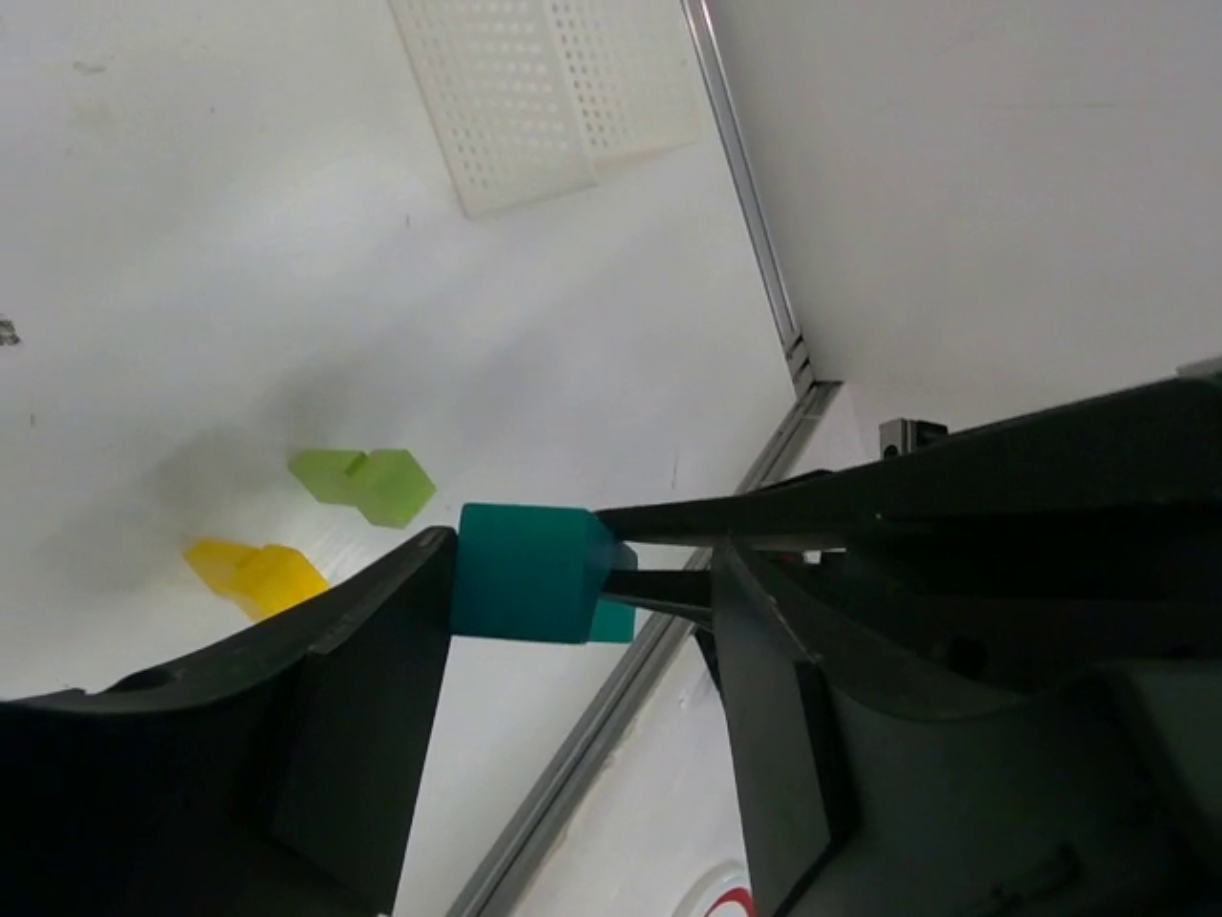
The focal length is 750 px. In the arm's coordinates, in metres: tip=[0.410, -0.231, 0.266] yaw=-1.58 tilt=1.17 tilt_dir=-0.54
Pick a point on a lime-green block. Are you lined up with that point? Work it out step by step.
Lime-green block: pixel (319, 469)
Where the gripper would land, going straight down: (133, 514)
Offset right in the image: about 0.070 m
Offset up in the image: about 0.020 m
Image right, in the arm's axes = (cos(yaw), sin(yaw)) = (cos(-1.58), sin(-1.58)) = (-0.009, -1.000)
Image up, in the arm's axes = (-sin(yaw), cos(yaw)) = (1.000, -0.009)
Move = offset right * image right + offset up * image up = 0.070 * (-0.009, -1.000) + 0.020 * (1.000, -0.009) = (0.019, -0.070) m
Goal = tip + move = (0.410, -0.231) + (0.019, -0.070) = (0.429, -0.301) m
Distance to move = sqrt(0.019^2 + (-0.070)^2) = 0.073 m
Lined up (within 0.02 m)? 0.073 >= 0.02, so no
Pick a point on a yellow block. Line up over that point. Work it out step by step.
Yellow block: pixel (273, 577)
Where the gripper would land, going straight down: (133, 514)
Offset right in the image: about 0.025 m
Offset up in the image: about -0.023 m
Image right, in the arm's axes = (cos(yaw), sin(yaw)) = (cos(-1.58), sin(-1.58)) = (-0.009, -1.000)
Image up, in the arm's axes = (-sin(yaw), cos(yaw)) = (1.000, -0.009)
Move = offset right * image right + offset up * image up = 0.025 * (-0.009, -1.000) + (-0.023) * (1.000, -0.009) = (-0.023, -0.025) m
Goal = tip + move = (0.410, -0.231) + (-0.023, -0.025) = (0.387, -0.256) m
Distance to move = sqrt((-0.023)^2 + (-0.025)^2) = 0.034 m
Lined up to begin with (within 0.02 m)? 0.034 >= 0.02, so no
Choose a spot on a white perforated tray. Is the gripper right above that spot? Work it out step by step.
White perforated tray: pixel (548, 94)
Where the gripper would land, going straight down: (133, 514)
Offset right in the image: about 0.144 m
Offset up in the image: about 0.204 m
Image right, in the arm's axes = (cos(yaw), sin(yaw)) = (cos(-1.58), sin(-1.58)) = (-0.009, -1.000)
Image up, in the arm's axes = (-sin(yaw), cos(yaw)) = (1.000, -0.009)
Move = offset right * image right + offset up * image up = 0.144 * (-0.009, -1.000) + 0.204 * (1.000, -0.009) = (0.203, -0.146) m
Goal = tip + move = (0.410, -0.231) + (0.203, -0.146) = (0.613, -0.377) m
Distance to move = sqrt(0.203^2 + (-0.146)^2) = 0.250 m
Lined up (within 0.02 m)? 0.250 >= 0.02, so no
